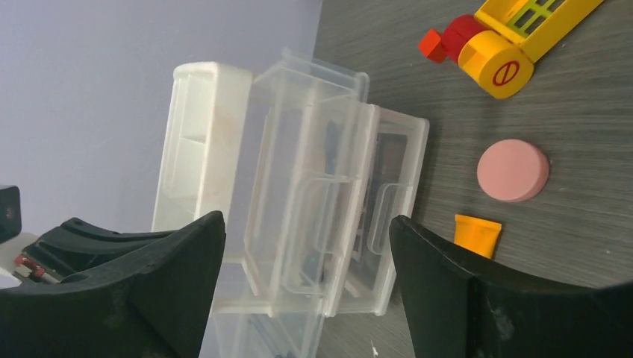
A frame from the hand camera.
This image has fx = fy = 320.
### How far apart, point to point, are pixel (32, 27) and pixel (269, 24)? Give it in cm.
40.5 cm

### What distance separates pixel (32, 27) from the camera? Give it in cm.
50.6 cm

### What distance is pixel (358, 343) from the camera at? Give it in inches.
17.4 in

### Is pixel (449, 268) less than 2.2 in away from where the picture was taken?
no

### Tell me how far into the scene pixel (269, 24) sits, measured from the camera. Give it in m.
0.687 m

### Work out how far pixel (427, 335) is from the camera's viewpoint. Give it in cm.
10.3 cm

